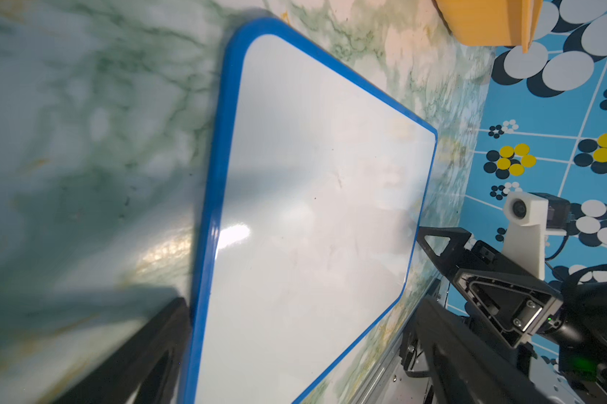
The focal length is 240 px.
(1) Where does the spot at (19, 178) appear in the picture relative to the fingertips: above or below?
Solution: above
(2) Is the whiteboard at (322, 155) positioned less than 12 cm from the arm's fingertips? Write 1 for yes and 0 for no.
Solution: 1
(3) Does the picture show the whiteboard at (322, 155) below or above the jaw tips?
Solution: above
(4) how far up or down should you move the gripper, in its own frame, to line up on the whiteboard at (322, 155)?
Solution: up 3.0 cm
